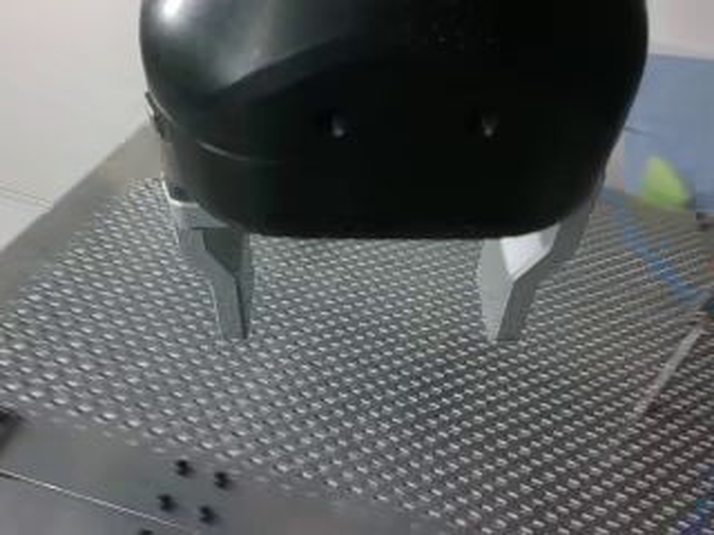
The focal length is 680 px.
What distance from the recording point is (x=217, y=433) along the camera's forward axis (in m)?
0.522

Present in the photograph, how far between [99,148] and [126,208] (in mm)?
1126

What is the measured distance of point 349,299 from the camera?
691mm

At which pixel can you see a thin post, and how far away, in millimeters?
(672, 364), 622 millimeters

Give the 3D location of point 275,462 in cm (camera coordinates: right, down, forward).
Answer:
(-6.2, 14.9, 51.2)

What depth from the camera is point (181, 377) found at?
0.559 meters

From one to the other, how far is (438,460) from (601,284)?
370mm

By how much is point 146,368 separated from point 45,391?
79mm

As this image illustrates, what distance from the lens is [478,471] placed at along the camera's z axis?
549 mm

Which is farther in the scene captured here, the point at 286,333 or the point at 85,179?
the point at 85,179

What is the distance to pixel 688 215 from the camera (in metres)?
1.015

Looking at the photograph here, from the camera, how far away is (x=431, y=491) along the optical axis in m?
0.524

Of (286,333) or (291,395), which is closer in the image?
(291,395)

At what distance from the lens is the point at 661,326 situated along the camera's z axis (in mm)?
767

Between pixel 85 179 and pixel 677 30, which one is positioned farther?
pixel 677 30

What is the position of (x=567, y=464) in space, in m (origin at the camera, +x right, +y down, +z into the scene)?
(0.176, 0.166, 0.575)

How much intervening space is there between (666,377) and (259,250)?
0.414 metres

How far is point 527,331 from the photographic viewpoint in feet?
2.335
